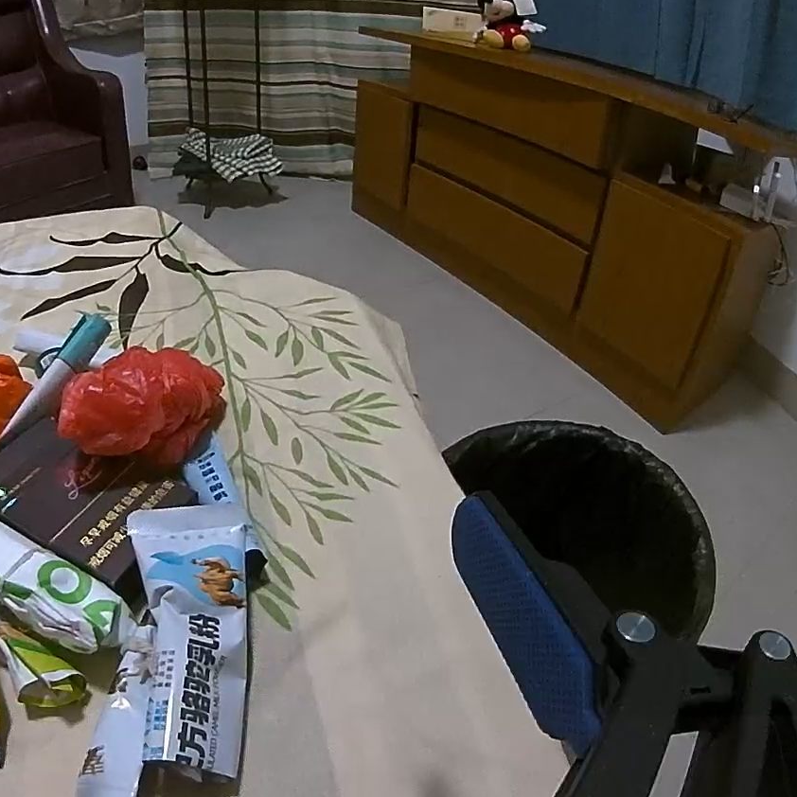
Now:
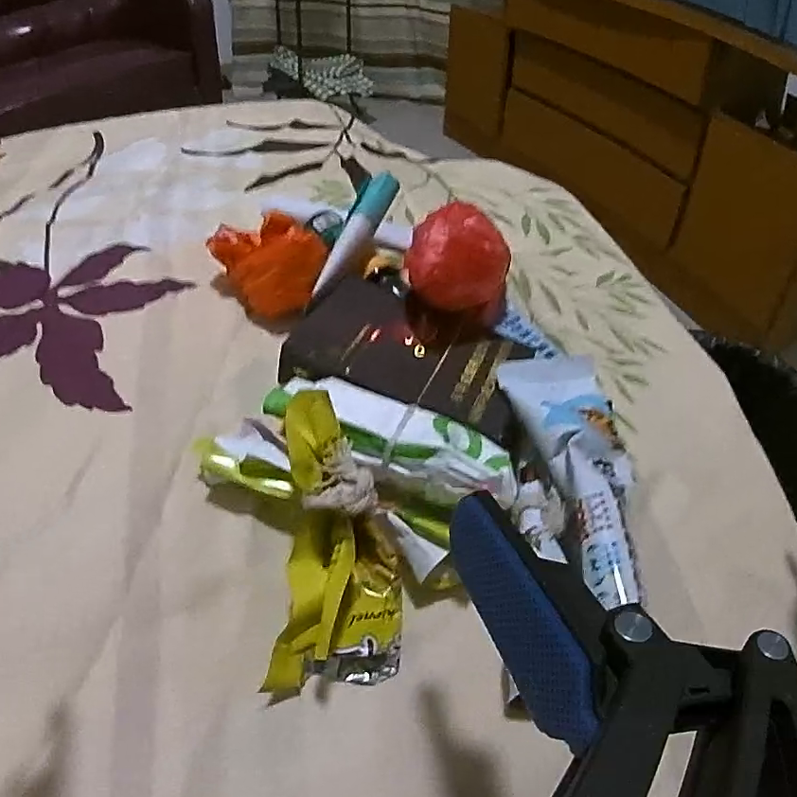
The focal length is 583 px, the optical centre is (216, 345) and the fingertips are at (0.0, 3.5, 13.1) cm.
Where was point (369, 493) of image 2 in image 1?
out of view
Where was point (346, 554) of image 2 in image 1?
out of view
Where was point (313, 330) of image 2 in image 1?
out of view
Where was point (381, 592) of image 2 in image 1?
out of view
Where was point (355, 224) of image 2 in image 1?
[53, 369]
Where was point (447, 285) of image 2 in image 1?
[89, 436]
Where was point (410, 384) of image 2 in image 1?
[50, 526]
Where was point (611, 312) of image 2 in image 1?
[336, 440]
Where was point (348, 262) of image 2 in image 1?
[42, 406]
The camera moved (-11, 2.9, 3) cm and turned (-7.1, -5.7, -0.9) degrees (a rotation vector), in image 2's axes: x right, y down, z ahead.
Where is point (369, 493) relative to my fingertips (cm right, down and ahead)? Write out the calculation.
Match in image 1: out of view, so can't triangulate
Estimated depth: about 15.4 cm
Right of the camera: about 4.2 cm
Down from the camera: about 4.1 cm
From the fingertips = (right, down, depth) - fingertips = (4.2, 4.1, 15.4) - (0.0, 3.5, 13.1) = (4.2, 0.6, 2.3) cm
Between the fingers? no
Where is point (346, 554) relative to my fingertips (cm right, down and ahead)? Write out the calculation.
Match in image 1: out of view, so can't triangulate
Estimated depth: about 15.1 cm
Right of the camera: about 3.6 cm
Down from the camera: about 5.8 cm
From the fingertips = (right, down, depth) - fingertips = (3.6, 5.8, 15.1) - (0.0, 3.5, 13.1) = (3.6, 2.3, 2.0) cm
Between the fingers? no
